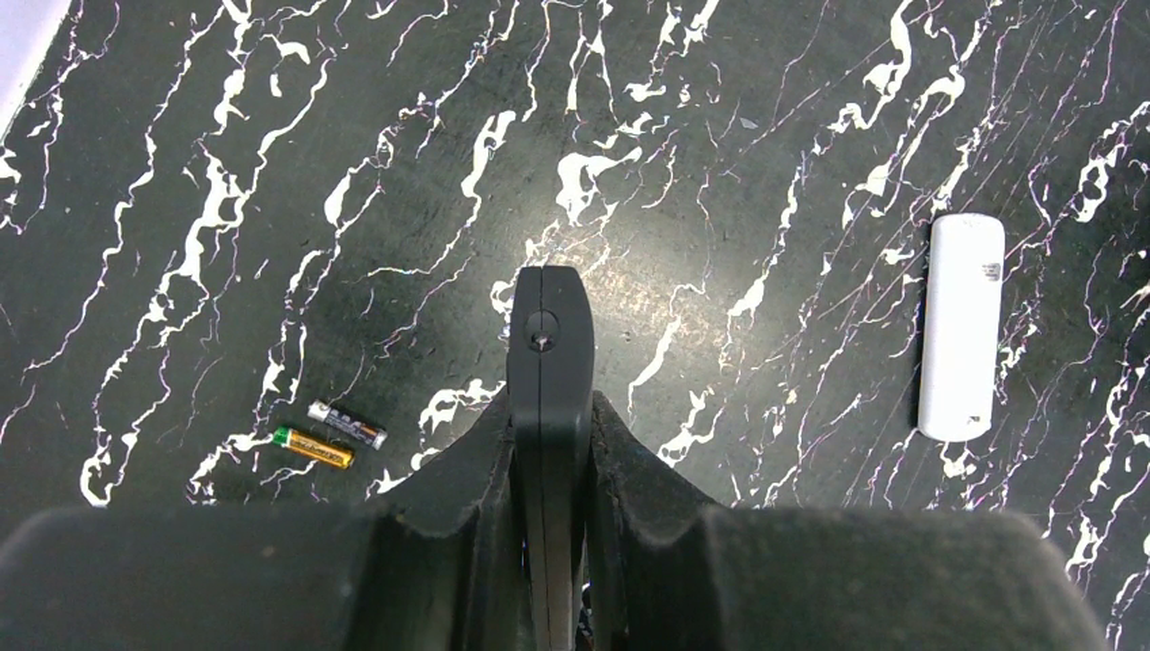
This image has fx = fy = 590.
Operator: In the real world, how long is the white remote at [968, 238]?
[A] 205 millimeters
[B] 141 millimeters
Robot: B
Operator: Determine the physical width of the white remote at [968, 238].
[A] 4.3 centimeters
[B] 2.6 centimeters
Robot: A
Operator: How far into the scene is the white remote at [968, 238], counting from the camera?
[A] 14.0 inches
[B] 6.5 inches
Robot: A
